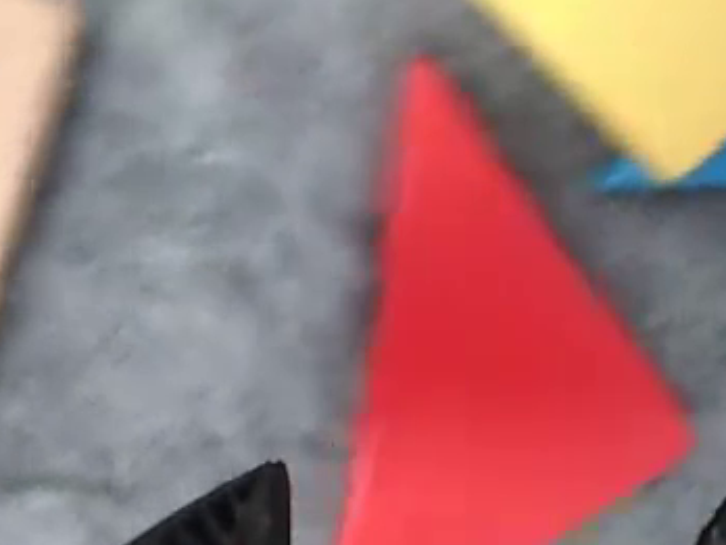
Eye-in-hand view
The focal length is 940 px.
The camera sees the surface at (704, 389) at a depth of 6 in.
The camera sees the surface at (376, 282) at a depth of 5 in.
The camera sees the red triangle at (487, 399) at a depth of 5 in.
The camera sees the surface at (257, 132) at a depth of 5 in.
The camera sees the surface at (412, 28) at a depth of 5 in.
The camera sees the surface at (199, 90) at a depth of 5 in.
